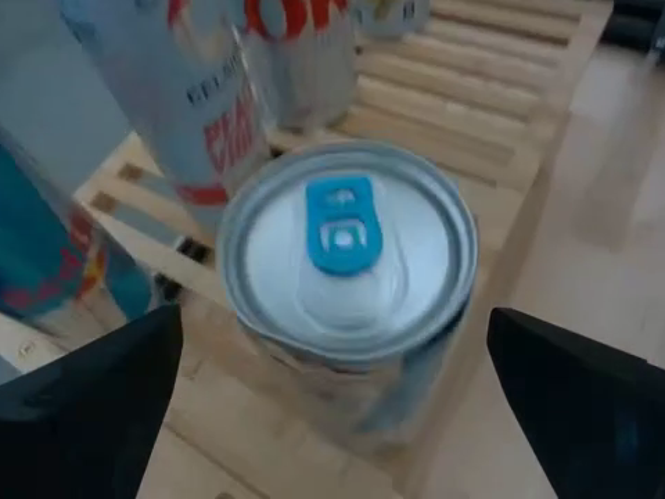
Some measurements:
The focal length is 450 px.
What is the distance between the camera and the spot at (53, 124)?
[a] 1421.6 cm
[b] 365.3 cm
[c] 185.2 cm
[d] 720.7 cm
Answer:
c
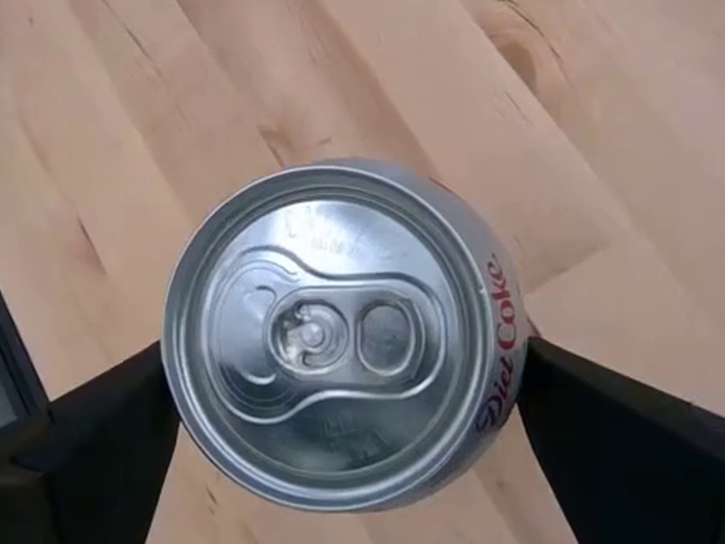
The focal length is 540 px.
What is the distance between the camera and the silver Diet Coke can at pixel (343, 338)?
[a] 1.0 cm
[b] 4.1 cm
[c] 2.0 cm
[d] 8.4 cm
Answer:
d
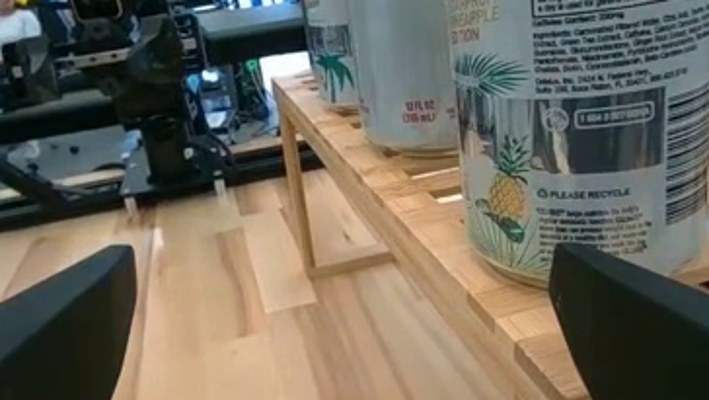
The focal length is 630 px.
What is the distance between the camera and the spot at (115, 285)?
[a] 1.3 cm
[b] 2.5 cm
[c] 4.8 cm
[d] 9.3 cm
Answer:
d
